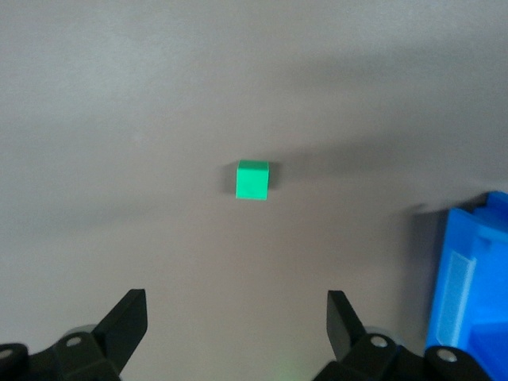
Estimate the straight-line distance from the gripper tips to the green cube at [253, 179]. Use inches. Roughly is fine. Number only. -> 8
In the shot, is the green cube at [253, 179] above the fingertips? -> yes
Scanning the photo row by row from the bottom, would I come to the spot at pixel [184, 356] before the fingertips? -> yes
